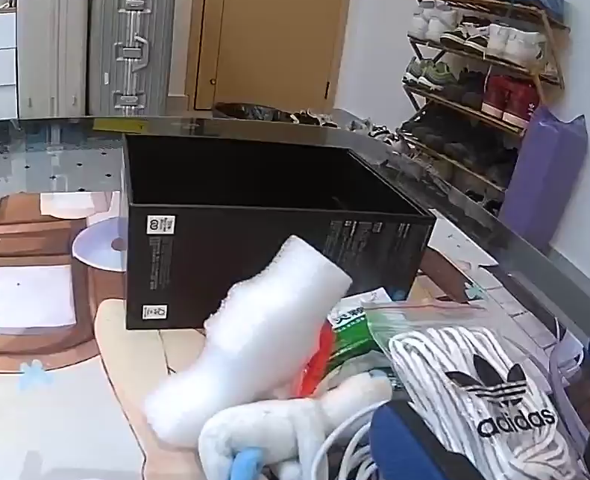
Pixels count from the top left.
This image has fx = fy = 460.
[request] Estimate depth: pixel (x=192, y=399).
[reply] 15.8 centimeters
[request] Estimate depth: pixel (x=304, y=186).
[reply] 35.0 centimeters
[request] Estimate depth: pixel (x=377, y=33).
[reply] 239.3 centimeters
